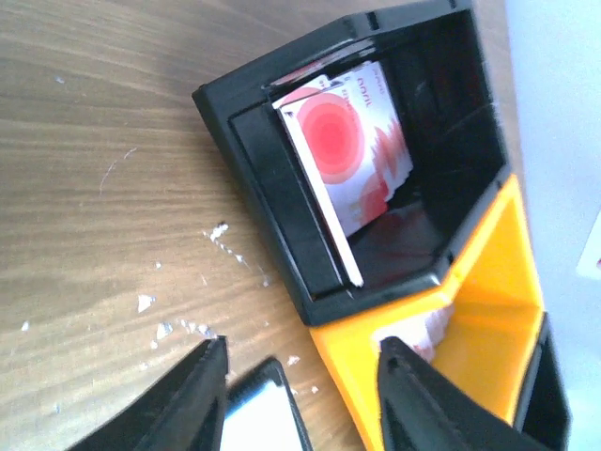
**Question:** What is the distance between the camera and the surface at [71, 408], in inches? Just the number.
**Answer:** 5.2

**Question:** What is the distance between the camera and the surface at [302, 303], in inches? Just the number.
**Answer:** 6.9

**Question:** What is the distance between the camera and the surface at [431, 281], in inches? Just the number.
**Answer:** 6.7

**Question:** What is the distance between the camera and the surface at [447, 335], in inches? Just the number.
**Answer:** 11.6

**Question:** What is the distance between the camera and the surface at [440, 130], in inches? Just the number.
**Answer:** 10.5

